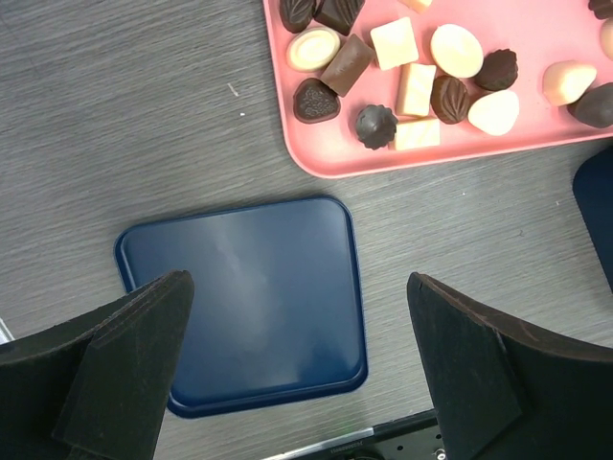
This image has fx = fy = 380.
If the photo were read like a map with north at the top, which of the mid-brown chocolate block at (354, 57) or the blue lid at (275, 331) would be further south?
the blue lid

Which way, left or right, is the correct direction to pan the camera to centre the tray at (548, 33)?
right

